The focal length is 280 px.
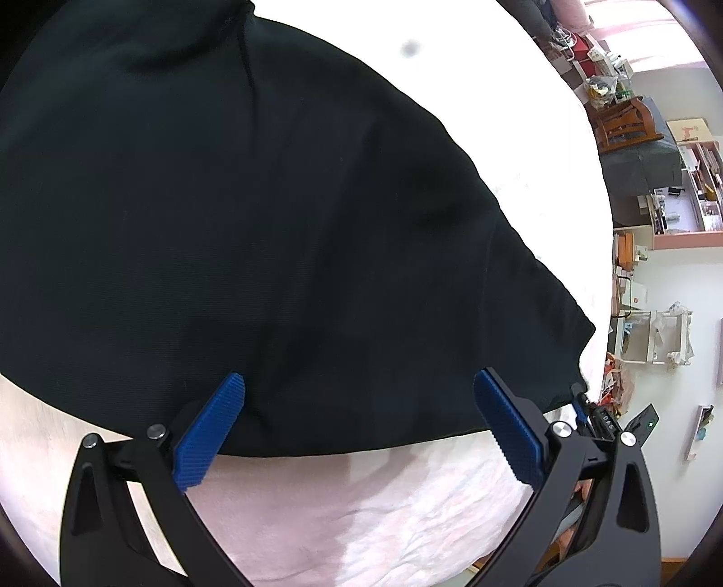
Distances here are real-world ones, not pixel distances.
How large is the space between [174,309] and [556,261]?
40.4 cm

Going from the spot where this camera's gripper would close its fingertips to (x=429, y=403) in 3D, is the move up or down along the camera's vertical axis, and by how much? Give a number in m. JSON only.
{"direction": "down", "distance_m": 0.029}

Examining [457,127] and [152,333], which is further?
[457,127]

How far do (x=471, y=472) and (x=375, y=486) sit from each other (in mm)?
115

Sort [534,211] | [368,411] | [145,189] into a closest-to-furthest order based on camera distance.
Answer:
[145,189], [368,411], [534,211]

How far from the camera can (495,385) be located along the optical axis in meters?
0.09

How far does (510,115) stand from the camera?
26.1 centimetres

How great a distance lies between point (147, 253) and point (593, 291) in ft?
2.25

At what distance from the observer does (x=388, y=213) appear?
147 millimetres

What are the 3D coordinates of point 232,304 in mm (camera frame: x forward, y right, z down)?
(106, -52, 3)

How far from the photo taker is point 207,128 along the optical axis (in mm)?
94

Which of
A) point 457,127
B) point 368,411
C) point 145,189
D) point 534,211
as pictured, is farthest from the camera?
point 534,211

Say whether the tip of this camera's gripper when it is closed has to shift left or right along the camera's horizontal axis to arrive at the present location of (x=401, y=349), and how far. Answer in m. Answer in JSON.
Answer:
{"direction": "right", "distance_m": 0.024}

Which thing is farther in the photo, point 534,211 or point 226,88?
point 534,211

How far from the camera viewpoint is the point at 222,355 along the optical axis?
10.4 cm

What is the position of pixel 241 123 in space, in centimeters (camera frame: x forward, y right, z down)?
(10.6, -5.6, -8.4)

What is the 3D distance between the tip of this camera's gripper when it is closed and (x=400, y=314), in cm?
4.1

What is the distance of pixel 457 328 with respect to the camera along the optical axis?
0.574 ft

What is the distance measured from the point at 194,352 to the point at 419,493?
18.1cm

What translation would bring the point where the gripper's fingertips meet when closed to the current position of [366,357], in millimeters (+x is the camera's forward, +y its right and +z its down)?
(9, 4, -5)

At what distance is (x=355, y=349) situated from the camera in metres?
0.14

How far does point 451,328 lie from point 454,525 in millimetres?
209

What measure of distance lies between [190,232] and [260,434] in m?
0.09

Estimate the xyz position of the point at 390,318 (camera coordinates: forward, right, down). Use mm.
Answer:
(149, 17, 11)

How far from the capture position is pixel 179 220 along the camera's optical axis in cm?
9.1

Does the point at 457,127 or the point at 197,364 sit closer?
the point at 197,364

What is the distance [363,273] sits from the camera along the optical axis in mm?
140
